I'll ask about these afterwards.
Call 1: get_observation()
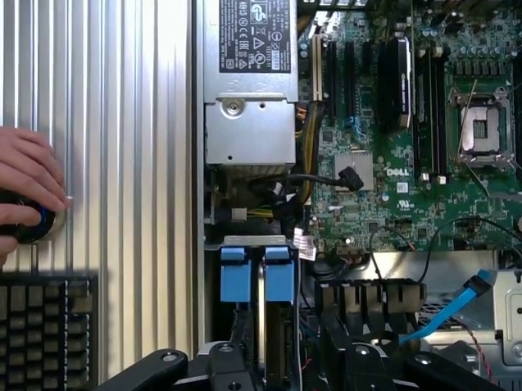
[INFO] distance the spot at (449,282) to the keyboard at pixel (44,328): 468 millimetres
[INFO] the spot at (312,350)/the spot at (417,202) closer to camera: the spot at (312,350)
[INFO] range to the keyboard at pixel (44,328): 343 millimetres
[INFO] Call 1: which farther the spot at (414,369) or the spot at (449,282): the spot at (449,282)
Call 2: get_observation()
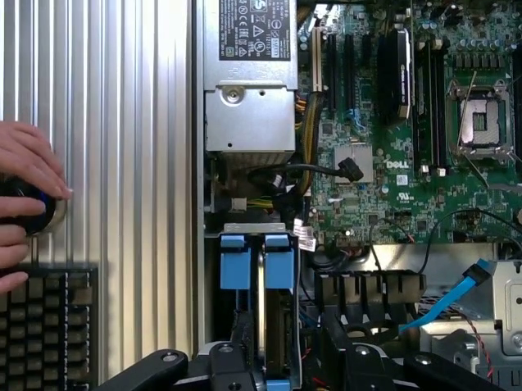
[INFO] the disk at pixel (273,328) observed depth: 237 millimetres
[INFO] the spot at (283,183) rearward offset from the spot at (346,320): 92 millimetres
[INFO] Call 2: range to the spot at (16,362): 342 millimetres
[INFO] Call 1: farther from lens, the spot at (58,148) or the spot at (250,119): the spot at (58,148)
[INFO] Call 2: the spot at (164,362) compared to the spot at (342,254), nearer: the spot at (164,362)
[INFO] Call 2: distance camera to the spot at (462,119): 359 millimetres
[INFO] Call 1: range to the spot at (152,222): 389 millimetres
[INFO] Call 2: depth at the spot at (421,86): 371 millimetres
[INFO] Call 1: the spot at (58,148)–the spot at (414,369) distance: 429 millimetres
